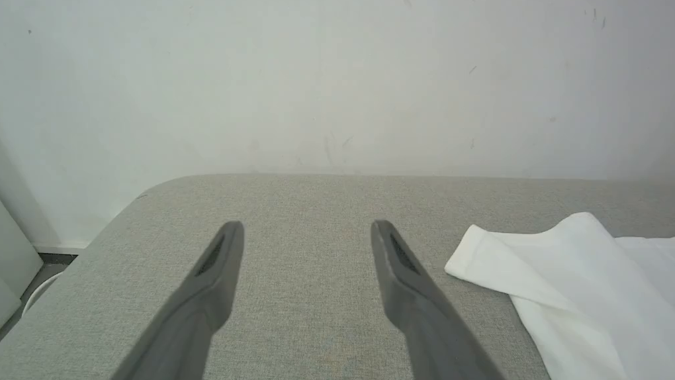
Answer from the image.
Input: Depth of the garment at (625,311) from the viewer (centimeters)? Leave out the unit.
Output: 26.1
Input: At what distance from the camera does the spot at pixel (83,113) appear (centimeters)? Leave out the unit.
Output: 60.3
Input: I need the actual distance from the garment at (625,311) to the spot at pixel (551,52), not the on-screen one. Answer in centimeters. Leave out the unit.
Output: 42.4
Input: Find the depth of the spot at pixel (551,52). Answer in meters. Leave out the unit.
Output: 0.520
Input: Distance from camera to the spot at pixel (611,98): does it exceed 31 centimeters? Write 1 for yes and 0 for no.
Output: 1
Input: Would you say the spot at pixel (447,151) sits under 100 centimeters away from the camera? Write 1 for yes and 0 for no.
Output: 1
